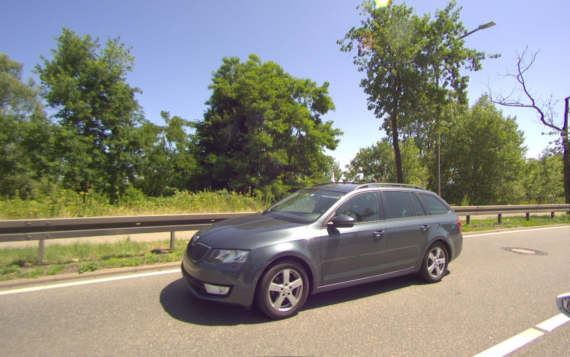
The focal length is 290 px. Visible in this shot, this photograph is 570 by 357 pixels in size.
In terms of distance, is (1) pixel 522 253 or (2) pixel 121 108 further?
(2) pixel 121 108

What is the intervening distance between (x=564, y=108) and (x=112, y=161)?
25.2 meters

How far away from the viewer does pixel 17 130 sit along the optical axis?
13707mm

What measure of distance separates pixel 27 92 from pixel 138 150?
12762 millimetres

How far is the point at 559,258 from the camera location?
6042 millimetres

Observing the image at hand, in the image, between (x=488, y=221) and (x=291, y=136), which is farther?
(x=291, y=136)

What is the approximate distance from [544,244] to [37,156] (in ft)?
64.3

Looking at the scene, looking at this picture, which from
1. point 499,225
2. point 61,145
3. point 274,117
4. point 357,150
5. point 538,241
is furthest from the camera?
point 357,150

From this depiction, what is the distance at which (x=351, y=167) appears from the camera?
1242 inches

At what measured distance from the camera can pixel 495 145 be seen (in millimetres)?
20426

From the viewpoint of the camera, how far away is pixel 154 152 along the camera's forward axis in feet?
58.2

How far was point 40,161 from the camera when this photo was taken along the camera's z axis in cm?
1391

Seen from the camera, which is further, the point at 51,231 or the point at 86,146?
the point at 86,146

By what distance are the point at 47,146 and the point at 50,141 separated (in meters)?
0.33

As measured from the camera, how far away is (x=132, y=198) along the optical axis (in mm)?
15018

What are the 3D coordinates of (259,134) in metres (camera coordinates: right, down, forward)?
(-1.77, -2.80, 18.52)

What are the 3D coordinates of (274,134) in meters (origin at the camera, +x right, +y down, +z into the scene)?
(-0.94, -3.21, 20.98)

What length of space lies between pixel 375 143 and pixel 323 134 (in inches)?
342

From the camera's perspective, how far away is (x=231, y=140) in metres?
21.2

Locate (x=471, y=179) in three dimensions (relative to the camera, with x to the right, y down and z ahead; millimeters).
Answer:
(12293, -74, 19525)

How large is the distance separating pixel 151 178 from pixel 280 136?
904 cm

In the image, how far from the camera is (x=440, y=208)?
4711 mm

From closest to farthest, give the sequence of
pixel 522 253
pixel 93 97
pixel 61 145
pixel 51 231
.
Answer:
1. pixel 51 231
2. pixel 522 253
3. pixel 61 145
4. pixel 93 97
